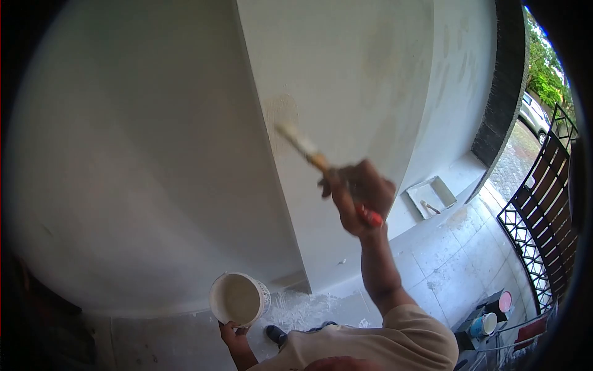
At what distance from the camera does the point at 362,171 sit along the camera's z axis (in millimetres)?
182

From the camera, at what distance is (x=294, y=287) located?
149.6cm

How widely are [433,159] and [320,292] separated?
4.706 ft

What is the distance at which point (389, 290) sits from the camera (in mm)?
287

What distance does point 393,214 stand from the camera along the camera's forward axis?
1200mm

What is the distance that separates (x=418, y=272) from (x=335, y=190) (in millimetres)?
1794

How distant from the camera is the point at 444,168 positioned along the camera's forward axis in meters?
1.33

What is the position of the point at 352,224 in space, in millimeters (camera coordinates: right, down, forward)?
(63, 43, 196)

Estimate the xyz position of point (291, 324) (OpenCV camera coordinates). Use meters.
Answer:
(-0.021, 1.134, 1.242)

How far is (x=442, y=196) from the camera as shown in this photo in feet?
3.78

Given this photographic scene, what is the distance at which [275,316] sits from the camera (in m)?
1.31

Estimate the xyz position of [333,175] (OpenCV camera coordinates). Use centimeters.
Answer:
(4.3, -1.1, 20.0)

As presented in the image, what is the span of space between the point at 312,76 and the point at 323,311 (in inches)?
63.02

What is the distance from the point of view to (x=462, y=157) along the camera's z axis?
1378mm

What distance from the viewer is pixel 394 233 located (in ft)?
3.71
